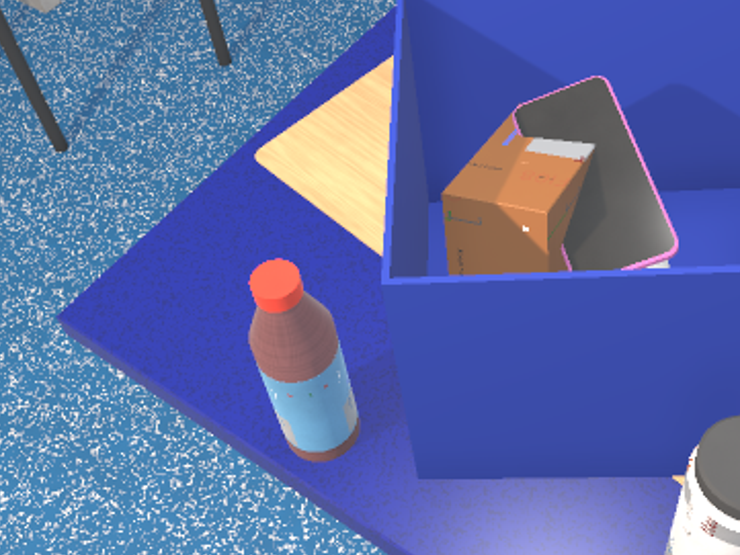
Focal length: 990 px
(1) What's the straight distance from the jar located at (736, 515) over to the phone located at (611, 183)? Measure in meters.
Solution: 0.225
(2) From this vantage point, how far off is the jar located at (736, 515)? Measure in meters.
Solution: 0.498
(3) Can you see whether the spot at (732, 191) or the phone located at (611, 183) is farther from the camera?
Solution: spot at (732, 191)
